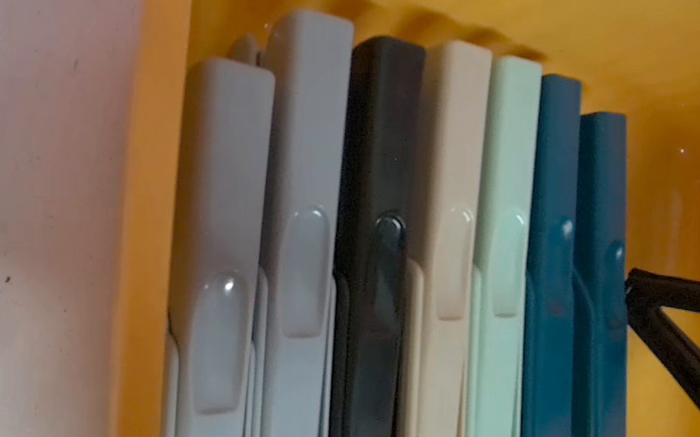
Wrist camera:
How far does the camera sit from the point at (305, 284)? (Unit: millimetres) Leave out the unit.
Answer:
144
The point at (225, 396): less than 50 mm from camera?
Answer:
nope
Are the camera and the point at (632, 72) separated by more than 100 mm?
Answer:
yep
Identify whichever of the point at (1, 252) and the point at (485, 57) lies farther from the camera.
Answer:
point at (485, 57)
How far back from the lens is the point at (93, 11)? (Unit: millimetres) Leave out the unit.
Answer:
139
Estimate the distance from the camera to the point at (192, 300). (Unit: millimetres) Leave out the unit.
Answer:
121
how far the point at (93, 11) from the point at (305, 284)
(Unit: millimetres) Leave out the unit.
Answer:
94
Tell me how far it is between the point at (192, 300) and the point at (485, 57). (Unit: millimetres) Leave out the unit.
Answer:
120
